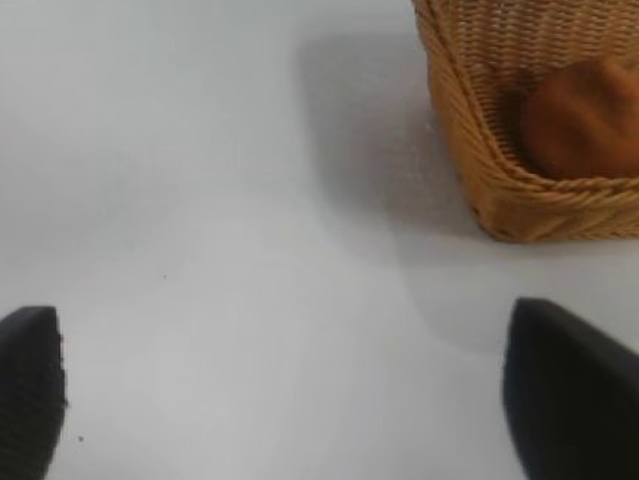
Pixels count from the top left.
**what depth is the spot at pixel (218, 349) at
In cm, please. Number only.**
39.5

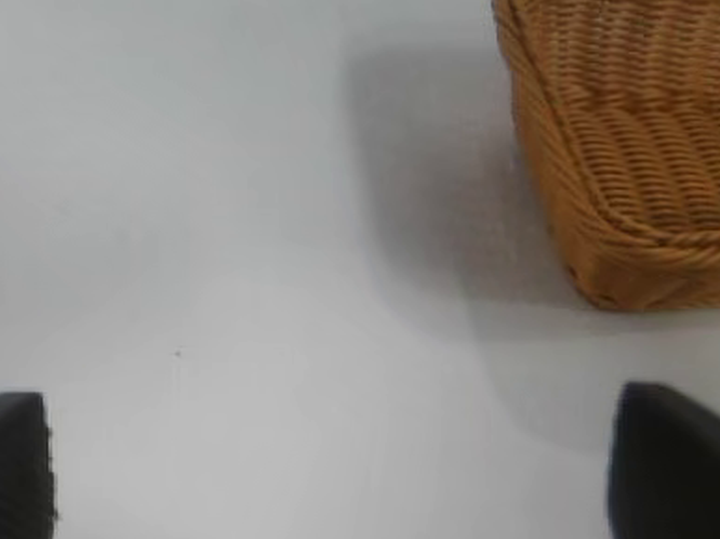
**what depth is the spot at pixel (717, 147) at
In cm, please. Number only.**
52.7

